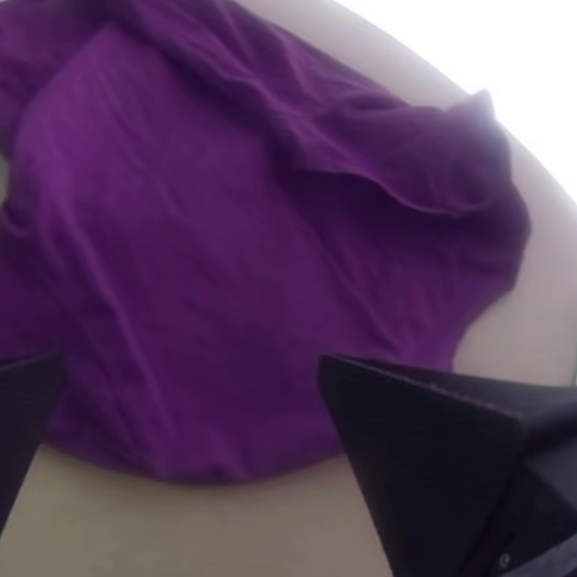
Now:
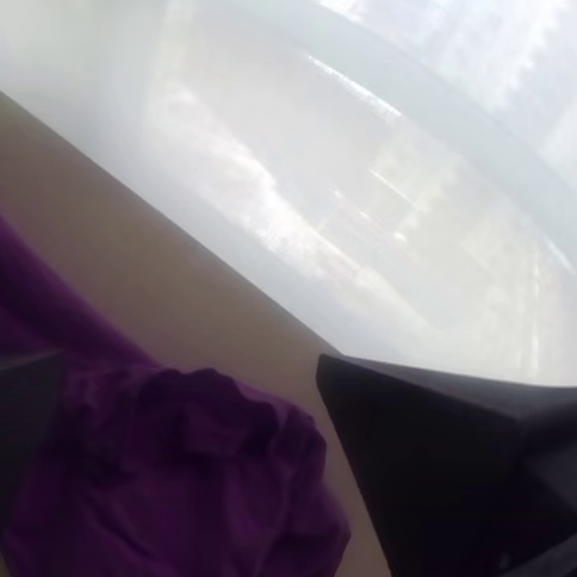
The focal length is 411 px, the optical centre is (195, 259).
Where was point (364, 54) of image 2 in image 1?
out of view
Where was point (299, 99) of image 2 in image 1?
out of view
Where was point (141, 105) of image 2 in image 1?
out of view
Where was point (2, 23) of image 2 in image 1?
out of view
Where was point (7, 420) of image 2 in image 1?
on the gripper
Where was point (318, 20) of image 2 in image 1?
out of view
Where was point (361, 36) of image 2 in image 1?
out of view
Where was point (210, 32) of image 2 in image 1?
out of view
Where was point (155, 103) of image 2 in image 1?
out of view
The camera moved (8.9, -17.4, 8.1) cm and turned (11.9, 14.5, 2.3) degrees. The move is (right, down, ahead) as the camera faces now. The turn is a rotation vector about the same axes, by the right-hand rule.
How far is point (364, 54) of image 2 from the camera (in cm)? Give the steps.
Same point in image 1: out of view, so can't triangulate
Estimated depth ≈ 42.4 cm
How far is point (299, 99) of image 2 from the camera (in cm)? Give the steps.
Same point in image 1: out of view, so can't triangulate
Estimated depth ≈ 51.0 cm
